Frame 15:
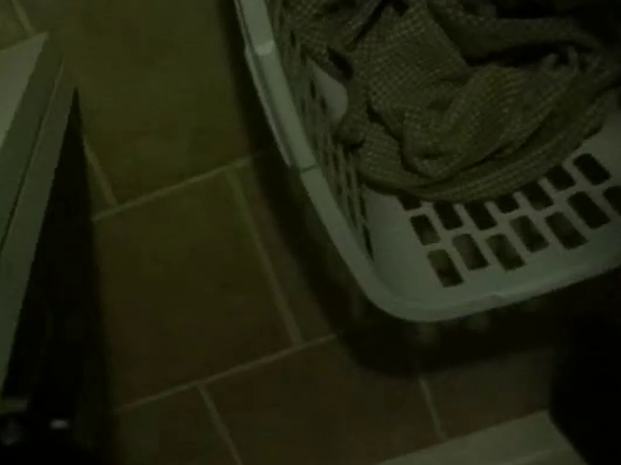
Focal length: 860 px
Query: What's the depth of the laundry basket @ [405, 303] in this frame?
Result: Roughly 37.7 inches.
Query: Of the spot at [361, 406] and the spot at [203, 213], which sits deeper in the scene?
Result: The spot at [361, 406].
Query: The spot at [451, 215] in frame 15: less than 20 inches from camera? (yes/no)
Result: No.
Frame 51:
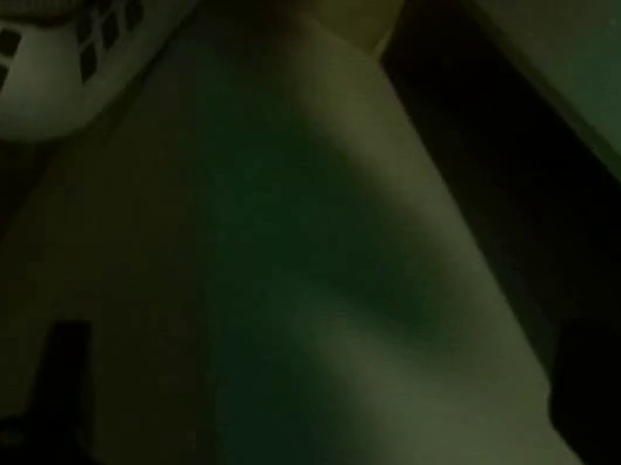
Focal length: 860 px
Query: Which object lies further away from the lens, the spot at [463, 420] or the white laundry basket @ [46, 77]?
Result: The white laundry basket @ [46, 77].
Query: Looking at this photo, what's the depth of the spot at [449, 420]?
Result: Roughly 18.3 inches.
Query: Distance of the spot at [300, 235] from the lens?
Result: Roughly 21.3 inches.
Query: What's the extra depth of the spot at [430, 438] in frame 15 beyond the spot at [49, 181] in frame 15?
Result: Roughly 26.7 inches.
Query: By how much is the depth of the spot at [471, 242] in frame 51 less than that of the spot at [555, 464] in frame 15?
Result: 26.7 inches.
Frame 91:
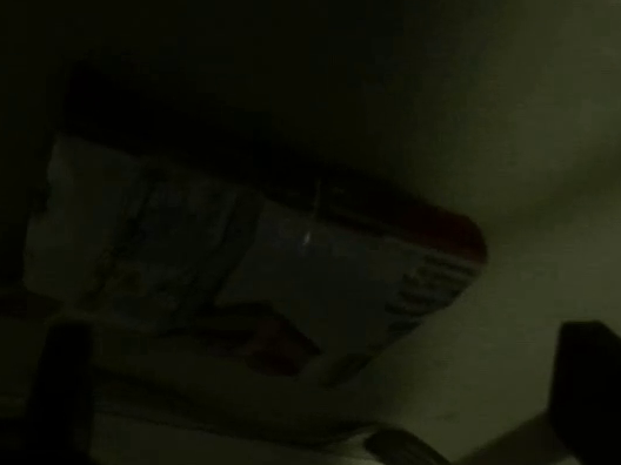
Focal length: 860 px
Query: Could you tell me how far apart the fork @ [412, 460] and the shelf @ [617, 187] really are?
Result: Roughly 6.4 inches.
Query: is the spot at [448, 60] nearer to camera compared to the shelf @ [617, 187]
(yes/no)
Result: Yes.
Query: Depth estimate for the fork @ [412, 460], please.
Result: Roughly 13.4 inches.
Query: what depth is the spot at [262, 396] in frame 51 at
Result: Roughly 15.1 inches.
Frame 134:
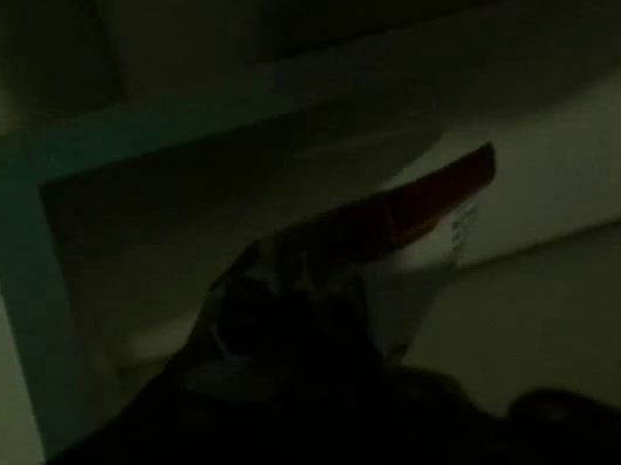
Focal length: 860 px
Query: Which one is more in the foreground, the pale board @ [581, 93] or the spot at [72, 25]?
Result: The spot at [72, 25].
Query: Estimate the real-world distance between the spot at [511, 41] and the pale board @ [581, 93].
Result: Roughly 2.9 inches.
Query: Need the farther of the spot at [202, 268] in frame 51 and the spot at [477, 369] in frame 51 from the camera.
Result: The spot at [477, 369] in frame 51.
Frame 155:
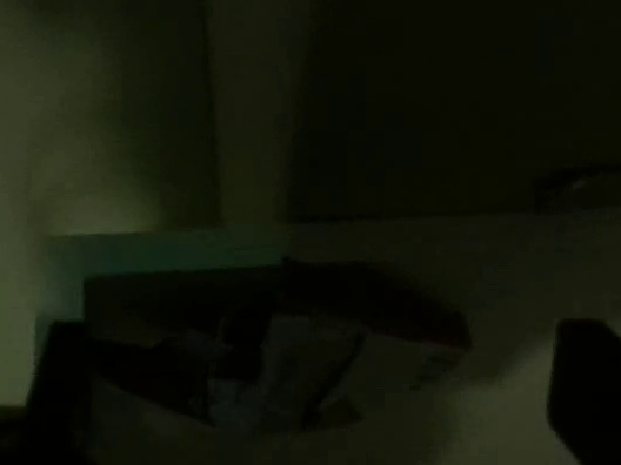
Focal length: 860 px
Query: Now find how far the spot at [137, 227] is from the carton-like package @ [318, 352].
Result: Roughly 2.5 inches.
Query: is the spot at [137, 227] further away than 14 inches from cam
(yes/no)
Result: No.
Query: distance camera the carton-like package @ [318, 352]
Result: Roughly 9.5 inches.
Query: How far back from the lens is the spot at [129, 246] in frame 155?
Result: Roughly 9.7 inches.
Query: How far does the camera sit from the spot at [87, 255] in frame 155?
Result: Roughly 9.9 inches.
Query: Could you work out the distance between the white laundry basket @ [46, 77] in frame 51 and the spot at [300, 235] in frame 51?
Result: Roughly 16.3 inches.
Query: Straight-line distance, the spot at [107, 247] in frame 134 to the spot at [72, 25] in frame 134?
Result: Roughly 3.5 inches.
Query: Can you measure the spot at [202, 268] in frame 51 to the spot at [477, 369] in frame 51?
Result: Roughly 7.3 inches.
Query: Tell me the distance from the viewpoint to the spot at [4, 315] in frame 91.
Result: Roughly 9.4 inches.
